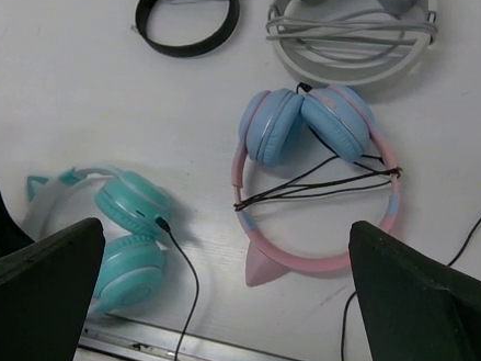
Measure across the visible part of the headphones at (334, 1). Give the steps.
Actual span ~ 18.3 cm
Endpoints: (273, 1), (436, 1)
Span in the image = 436 - 273 = 163 px
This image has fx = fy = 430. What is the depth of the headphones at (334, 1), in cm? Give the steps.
Distance from the camera = focal length * actual span / span in the image = 430 * 18.3 / 163 = 48.3 cm
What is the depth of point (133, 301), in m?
0.452
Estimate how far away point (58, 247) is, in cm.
11.4
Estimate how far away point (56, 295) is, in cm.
11.3
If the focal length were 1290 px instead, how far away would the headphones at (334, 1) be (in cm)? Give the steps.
Distance from the camera = focal length * actual span / span in the image = 1290 * 18.3 / 163 = 144.8 cm
